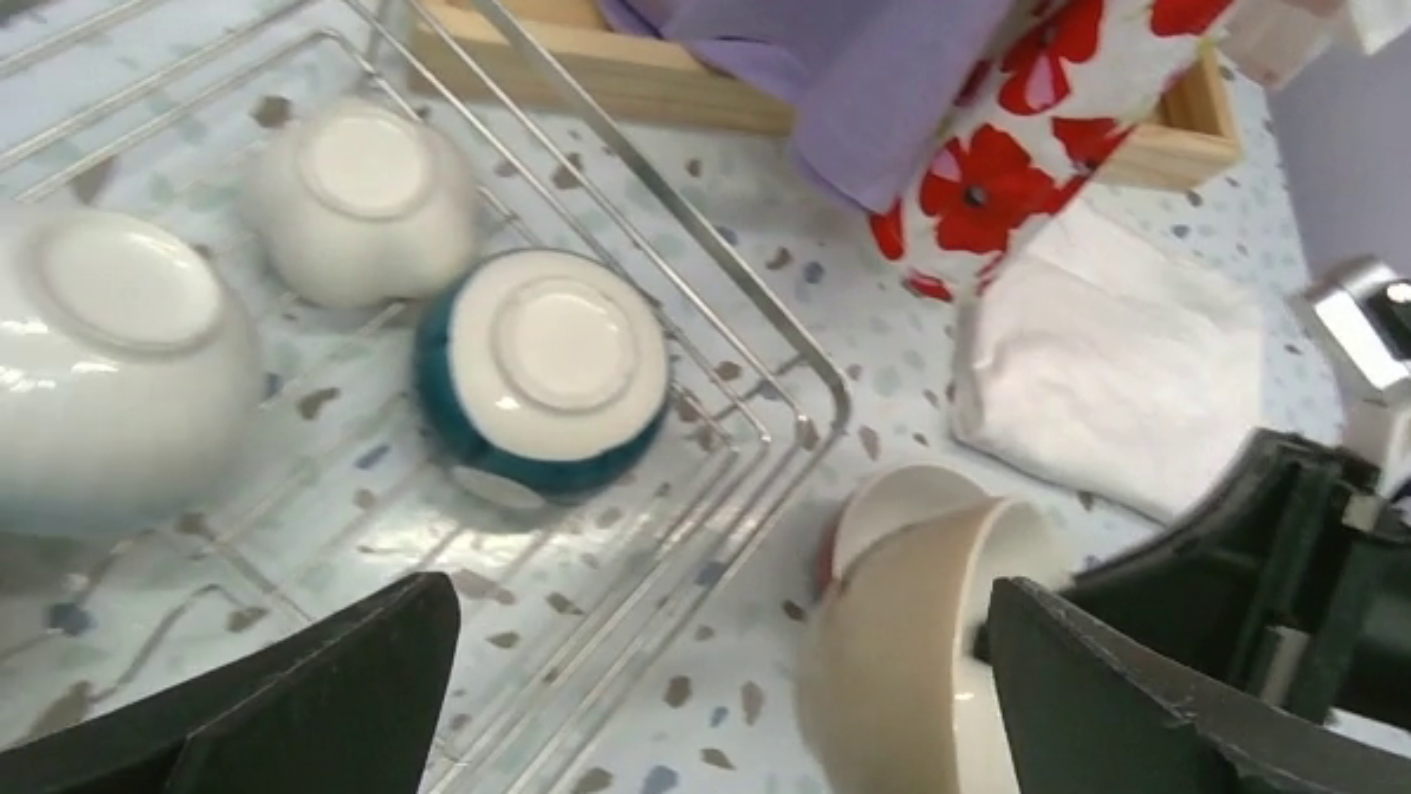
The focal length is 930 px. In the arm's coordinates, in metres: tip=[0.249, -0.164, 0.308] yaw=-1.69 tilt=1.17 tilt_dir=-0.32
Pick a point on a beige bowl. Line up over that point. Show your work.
Beige bowl: at (901, 717)
Spot straight below the gripper: (450, 673)
Gap right in the picture ≈ 0.081 m
Gap up in the picture ≈ -0.019 m
Picture right, in the arm's axes = (cos(yaw), sin(yaw)) = (cos(-1.69), sin(-1.69)) = (-0.119, -0.993)
Picture up, in the arm's axes = (-sin(yaw), cos(yaw)) = (0.993, -0.119)
Move = gap right × picture right + gap up × picture up = 0.081 × (-0.119, -0.993) + (-0.019) × (0.993, -0.119) = (-0.029, -0.078) m
New position = tip + move = (0.249, -0.164) + (-0.029, -0.078) = (0.220, -0.242) m
Distance to move = √((-0.029)² + (-0.078)²) = 0.083 m
Lined up already (within 0.02 m)? 0.083 ≥ 0.02, so no
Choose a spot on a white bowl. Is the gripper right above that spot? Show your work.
White bowl: at (360, 192)
Spot straight below the gripper: (450, 673)
Gap right in the picture ≈ -0.061 m
Gap up in the picture ≈ 0.185 m
Picture right, in the arm's axes = (cos(yaw), sin(yaw)) = (cos(-1.69), sin(-1.69)) = (-0.119, -0.993)
Picture up, in the arm's axes = (-sin(yaw), cos(yaw)) = (0.993, -0.119)
Move = gap right × picture right + gap up × picture up = -0.061 × (-0.119, -0.993) + 0.185 × (0.993, -0.119) = (0.191, 0.039) m
New position = tip + move = (0.249, -0.164) + (0.191, 0.039) = (0.440, -0.125) m
Distance to move = √(0.191² + 0.039²) = 0.195 m
Lined up (within 0.02 m)? 0.195 ≥ 0.02, so no
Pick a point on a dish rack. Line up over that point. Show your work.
Dish rack: at (176, 43)
Spot straight below the gripper: (450, 673)
Gap right in the picture ≈ -0.147 m
Gap up in the picture ≈ 0.276 m
Picture right, in the arm's axes = (cos(yaw), sin(yaw)) = (cos(-1.69), sin(-1.69)) = (-0.119, -0.993)
Picture up, in the arm's axes = (-sin(yaw), cos(yaw)) = (0.993, -0.119)
Move = gap right × picture right + gap up × picture up = -0.147 × (-0.119, -0.993) + 0.276 × (0.993, -0.119) = (0.292, 0.113) m
New position = tip + move = (0.249, -0.164) + (0.292, 0.113) = (0.541, -0.051) m
Distance to move = √(0.292² + 0.113²) = 0.313 m
Lined up already (within 0.02 m)? 0.313 ≥ 0.02, so no
